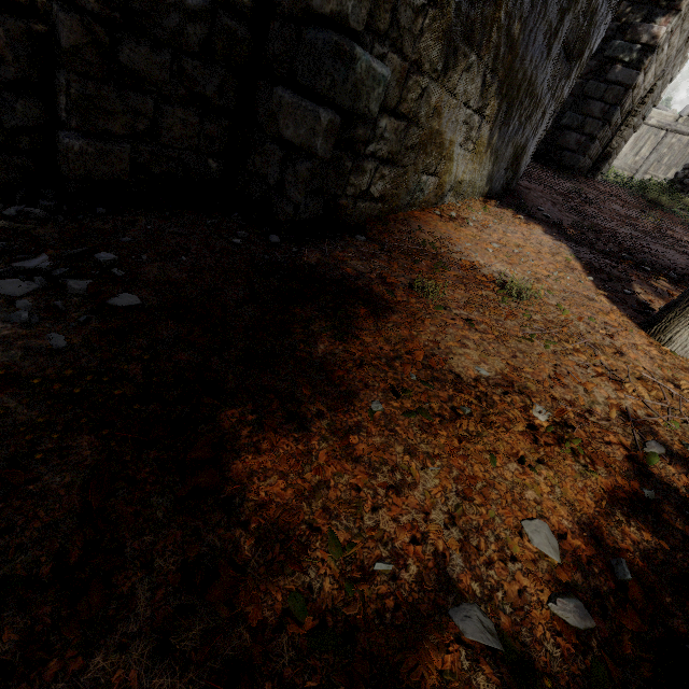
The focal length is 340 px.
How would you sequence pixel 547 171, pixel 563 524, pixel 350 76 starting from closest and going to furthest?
pixel 563 524
pixel 350 76
pixel 547 171

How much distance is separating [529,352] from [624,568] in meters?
1.39

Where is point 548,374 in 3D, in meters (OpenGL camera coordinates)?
(1.35, -0.20, -2.28)

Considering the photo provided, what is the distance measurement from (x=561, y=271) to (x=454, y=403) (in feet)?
11.0

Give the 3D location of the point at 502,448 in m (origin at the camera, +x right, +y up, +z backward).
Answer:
(0.79, -0.52, -1.73)

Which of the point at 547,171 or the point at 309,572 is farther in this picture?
the point at 547,171

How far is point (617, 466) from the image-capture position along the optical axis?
1.81 meters

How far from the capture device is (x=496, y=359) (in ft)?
7.56

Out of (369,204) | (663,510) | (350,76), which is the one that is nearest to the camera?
(663,510)

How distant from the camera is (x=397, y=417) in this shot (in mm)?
1729

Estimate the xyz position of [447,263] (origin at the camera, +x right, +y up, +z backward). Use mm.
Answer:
(1095, 865, -3668)

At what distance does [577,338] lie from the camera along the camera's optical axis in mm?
2686

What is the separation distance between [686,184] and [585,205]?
25.8ft

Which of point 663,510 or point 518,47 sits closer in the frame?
point 663,510

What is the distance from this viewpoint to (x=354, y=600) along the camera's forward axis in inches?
44.4

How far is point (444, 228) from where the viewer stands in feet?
14.9

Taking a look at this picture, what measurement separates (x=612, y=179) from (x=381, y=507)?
75.1 ft

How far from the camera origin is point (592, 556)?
1.42 metres

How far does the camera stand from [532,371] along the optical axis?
7.41 ft

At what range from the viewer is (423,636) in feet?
3.52

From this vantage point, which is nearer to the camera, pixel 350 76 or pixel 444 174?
pixel 350 76

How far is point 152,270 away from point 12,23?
1765 mm

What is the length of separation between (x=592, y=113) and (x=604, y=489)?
1213 centimetres
